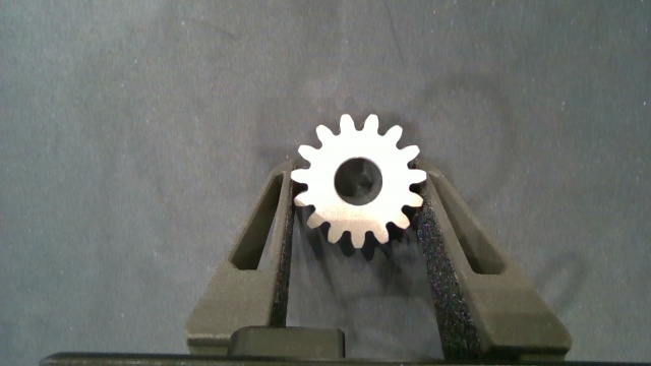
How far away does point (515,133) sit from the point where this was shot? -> That's 0.12 metres.
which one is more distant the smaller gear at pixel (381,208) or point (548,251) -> That would be point (548,251).
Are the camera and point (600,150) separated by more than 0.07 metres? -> yes
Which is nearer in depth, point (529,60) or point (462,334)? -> Point (462,334) sits closer.
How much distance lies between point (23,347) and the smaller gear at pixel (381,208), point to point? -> I'd say 0.16 metres.
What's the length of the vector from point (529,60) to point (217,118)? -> Straight line: 0.12 metres.
